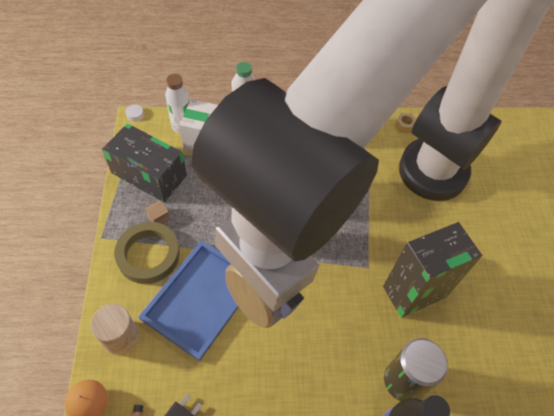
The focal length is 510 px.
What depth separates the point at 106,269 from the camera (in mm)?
906

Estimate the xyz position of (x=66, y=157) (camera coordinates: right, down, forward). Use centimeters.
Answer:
(-77.5, -18.5, 189.0)

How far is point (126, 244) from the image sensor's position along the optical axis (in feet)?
2.98

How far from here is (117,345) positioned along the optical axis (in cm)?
79.3

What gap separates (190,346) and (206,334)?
31 millimetres

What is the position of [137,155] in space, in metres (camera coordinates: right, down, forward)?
(-0.253, -0.096, 0.935)

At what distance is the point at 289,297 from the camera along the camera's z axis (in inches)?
20.71

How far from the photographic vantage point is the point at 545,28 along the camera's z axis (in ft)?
7.80

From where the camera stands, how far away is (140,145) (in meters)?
0.95

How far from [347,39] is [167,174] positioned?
0.60 meters

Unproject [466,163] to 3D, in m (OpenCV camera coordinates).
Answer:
(0.325, -0.077, 0.880)

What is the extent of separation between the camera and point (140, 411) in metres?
0.78

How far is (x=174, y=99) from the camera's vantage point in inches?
38.71

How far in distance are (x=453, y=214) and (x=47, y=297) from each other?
4.107 ft

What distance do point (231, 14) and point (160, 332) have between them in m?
1.85

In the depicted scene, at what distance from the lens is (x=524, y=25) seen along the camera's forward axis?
0.66 metres
